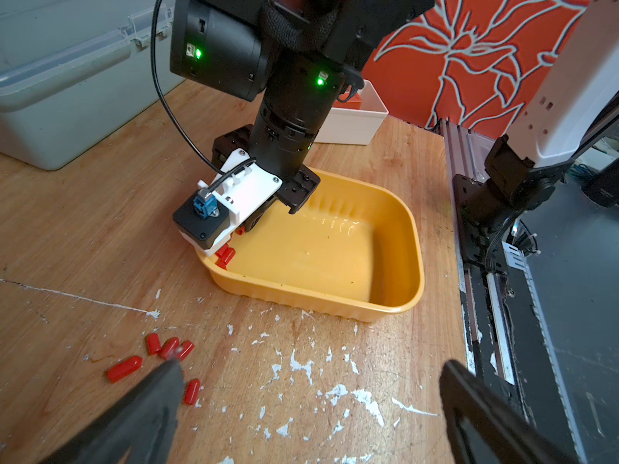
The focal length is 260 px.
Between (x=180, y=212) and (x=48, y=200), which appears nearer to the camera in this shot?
(x=180, y=212)

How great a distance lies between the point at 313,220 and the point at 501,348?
0.940ft

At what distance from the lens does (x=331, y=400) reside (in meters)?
0.259

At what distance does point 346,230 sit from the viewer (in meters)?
0.381

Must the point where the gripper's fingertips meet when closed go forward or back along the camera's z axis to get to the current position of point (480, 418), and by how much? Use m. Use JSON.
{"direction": "back", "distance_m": 0.023}

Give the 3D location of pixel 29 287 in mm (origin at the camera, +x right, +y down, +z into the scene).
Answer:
(-272, 51, 250)

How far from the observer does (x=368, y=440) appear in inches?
9.78

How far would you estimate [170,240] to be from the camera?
311mm

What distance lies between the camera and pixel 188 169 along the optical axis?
0.379 metres

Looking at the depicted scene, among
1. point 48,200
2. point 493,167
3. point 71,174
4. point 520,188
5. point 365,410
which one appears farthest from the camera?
point 493,167

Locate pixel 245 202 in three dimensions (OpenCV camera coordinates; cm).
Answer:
(-5.3, -2.3, 21.4)

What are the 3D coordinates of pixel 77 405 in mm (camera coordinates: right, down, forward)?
(-189, 132, 214)

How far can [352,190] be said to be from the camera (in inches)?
14.10

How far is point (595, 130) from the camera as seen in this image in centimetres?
31.9

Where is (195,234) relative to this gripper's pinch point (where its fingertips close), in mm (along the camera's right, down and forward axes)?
(-82, -46, 93)

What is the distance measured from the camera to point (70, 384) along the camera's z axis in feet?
0.719

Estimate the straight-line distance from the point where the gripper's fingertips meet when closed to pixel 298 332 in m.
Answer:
0.198

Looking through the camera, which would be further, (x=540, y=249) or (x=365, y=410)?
(x=540, y=249)

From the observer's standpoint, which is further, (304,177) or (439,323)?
(439,323)

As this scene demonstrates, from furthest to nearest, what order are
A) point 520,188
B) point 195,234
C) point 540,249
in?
point 540,249, point 520,188, point 195,234

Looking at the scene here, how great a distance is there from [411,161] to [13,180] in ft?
1.995

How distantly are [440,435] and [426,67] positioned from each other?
0.671 meters

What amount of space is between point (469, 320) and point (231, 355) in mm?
302

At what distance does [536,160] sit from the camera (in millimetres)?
340

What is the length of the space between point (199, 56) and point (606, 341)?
59.1 centimetres

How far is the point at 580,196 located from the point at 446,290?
0.505 m

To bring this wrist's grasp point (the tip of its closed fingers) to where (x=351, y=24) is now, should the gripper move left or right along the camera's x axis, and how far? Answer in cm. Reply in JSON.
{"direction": "right", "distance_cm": 2.8}
